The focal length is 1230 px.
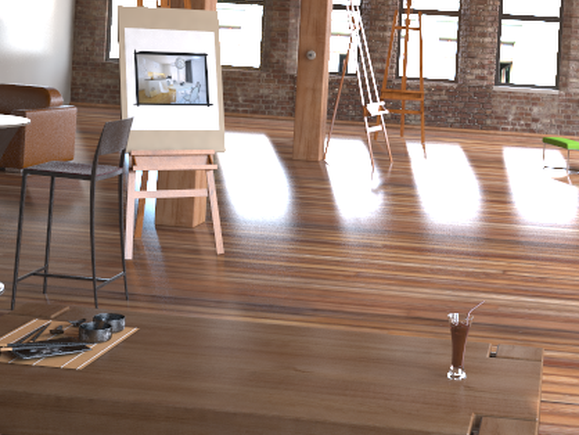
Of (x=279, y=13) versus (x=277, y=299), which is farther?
(x=279, y=13)

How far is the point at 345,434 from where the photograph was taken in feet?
10.6

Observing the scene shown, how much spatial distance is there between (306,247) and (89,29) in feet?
36.5

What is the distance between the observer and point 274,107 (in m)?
18.3

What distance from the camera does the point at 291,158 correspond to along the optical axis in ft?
44.1

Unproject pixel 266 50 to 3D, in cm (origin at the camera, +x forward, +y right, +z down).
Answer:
(1821, -35, -246)

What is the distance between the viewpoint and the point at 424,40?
17.8 m

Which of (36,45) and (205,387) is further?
(36,45)

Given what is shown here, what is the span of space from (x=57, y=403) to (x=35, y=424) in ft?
0.28

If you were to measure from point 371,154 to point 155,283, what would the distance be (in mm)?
6012

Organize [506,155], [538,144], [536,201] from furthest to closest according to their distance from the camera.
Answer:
1. [538,144]
2. [506,155]
3. [536,201]

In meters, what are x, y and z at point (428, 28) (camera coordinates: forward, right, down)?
(17.72, 2.02, -2.75)

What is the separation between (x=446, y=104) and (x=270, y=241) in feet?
31.3

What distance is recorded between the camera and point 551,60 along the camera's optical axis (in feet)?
57.1

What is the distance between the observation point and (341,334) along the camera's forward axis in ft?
13.4

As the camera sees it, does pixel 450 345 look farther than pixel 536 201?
No

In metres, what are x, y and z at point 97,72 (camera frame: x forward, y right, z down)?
(18.80, -2.88, -2.19)

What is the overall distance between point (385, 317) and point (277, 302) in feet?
2.06

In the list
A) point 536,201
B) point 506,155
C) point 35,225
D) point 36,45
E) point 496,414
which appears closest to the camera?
point 496,414

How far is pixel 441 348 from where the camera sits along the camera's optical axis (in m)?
3.95

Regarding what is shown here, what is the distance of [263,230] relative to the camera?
9037mm

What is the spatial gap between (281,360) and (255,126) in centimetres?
1320

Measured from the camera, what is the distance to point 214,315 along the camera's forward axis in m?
6.56
